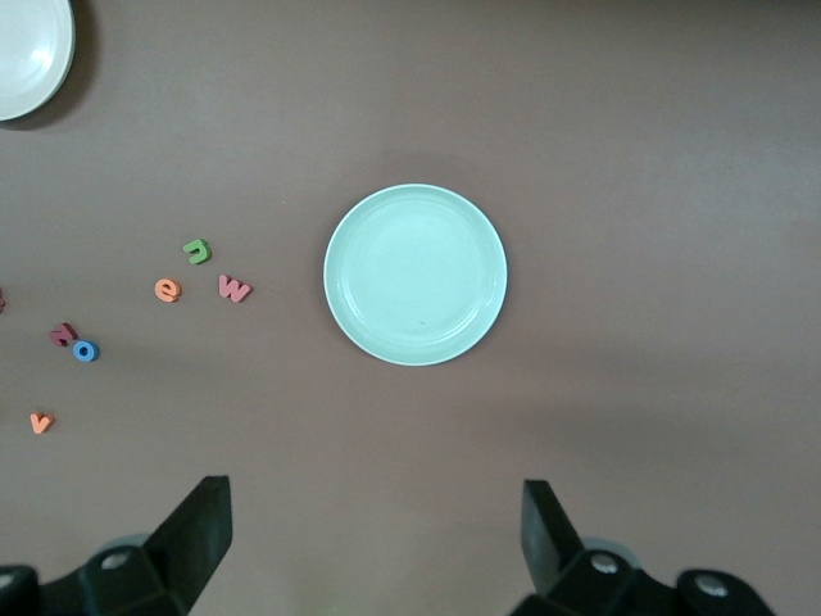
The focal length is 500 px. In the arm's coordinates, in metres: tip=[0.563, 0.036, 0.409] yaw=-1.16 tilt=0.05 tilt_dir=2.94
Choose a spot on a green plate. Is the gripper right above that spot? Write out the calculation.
Green plate: pixel (413, 272)
Spot straight below the gripper: (411, 305)
Error right in the picture ≈ 0.003 m
Error up in the picture ≈ 0.037 m
Picture right, in the arm's axes = (cos(yaw), sin(yaw)) = (cos(-1.16), sin(-1.16)) = (0.399, -0.917)
Picture up, in the arm's axes = (-sin(yaw), cos(yaw)) = (0.917, 0.399)
Move = error right · picture right + error up · picture up = 0.003 · (0.399, -0.917) + 0.037 · (0.917, 0.399) = (0.035, 0.012) m
New position = tip + move = (0.563, 0.036) + (0.035, 0.012) = (0.598, 0.048) m
Length of the move = √(0.035² + 0.012²) = 0.037 m
Lined up (within 0.02 m)? 0.037 ≥ 0.02, so no
